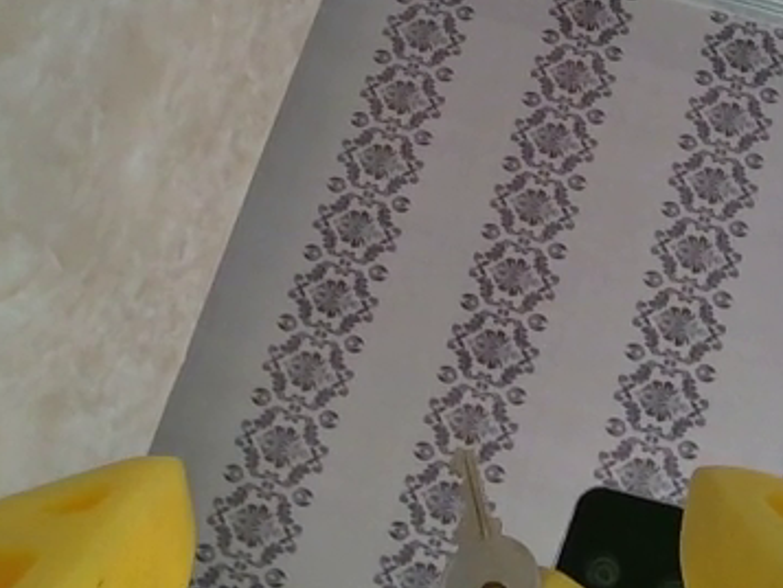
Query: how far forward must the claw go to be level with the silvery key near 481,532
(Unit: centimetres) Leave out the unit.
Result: 2.1
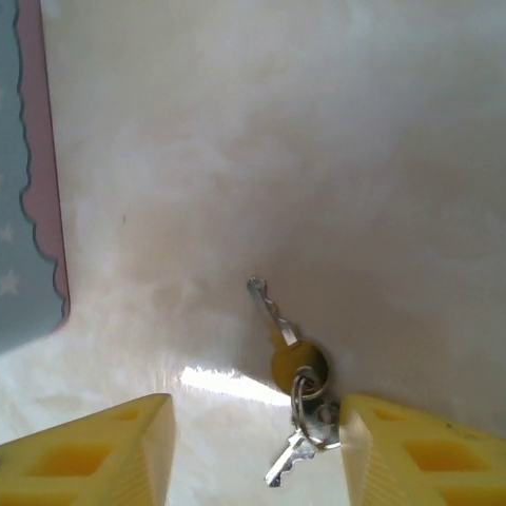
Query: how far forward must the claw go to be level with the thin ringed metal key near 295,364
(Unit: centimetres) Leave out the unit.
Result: 0.8
